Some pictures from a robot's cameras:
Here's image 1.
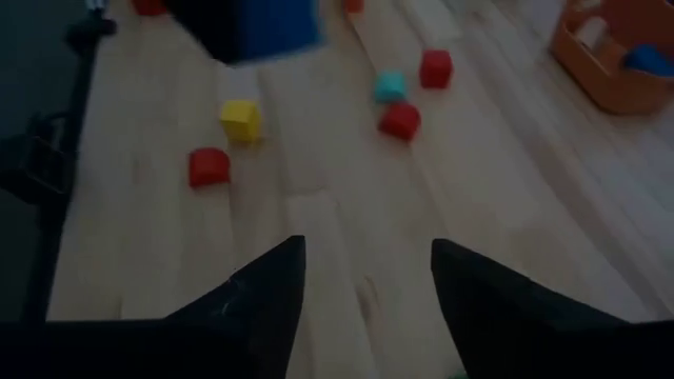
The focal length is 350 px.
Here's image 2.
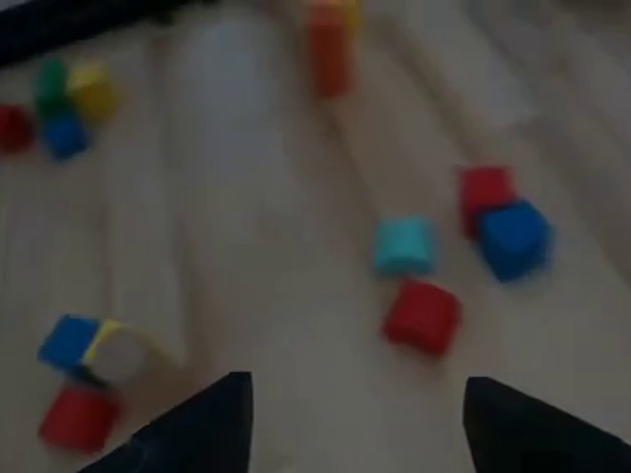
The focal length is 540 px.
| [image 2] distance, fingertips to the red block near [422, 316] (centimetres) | 18.6 |
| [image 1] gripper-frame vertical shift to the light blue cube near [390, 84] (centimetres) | up: 3.3 |
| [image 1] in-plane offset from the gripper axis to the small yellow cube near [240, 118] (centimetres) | left: 10.8, then up: 0.4 |
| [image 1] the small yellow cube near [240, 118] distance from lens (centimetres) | 33.6 |
